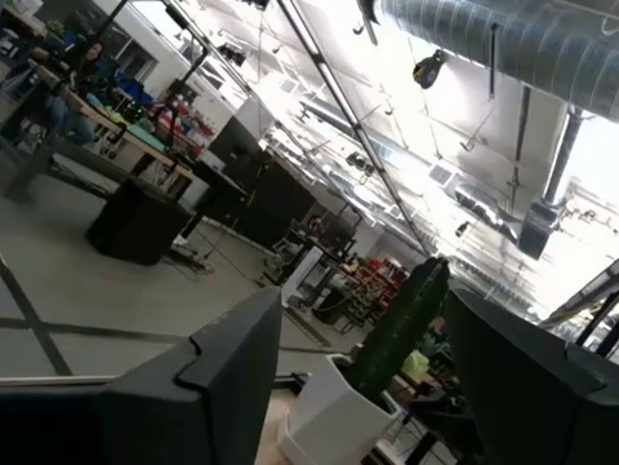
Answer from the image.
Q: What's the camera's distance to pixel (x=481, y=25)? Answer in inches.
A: Roughly 81.6 inches.
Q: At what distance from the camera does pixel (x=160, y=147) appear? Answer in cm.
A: Looks like 314.4 centimeters.
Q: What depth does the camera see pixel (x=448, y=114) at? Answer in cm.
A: Approximately 345.8 centimeters.
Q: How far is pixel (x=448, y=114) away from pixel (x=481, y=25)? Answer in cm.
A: They're about 141.7 centimeters apart.
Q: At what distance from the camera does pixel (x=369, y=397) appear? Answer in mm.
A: About 579 millimeters.
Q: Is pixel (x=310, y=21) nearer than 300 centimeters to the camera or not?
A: no
